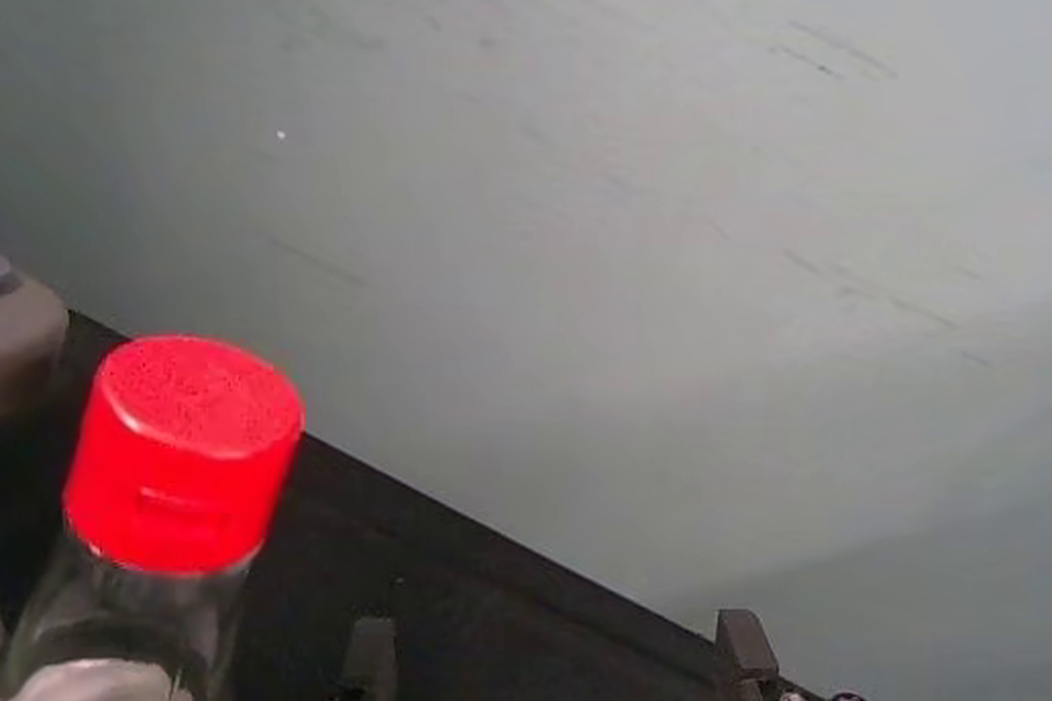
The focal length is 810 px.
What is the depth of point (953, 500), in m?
0.641
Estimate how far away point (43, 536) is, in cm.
28.8
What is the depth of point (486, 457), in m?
0.726
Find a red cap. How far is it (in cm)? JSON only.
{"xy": [190, 428], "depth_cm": 10.4}
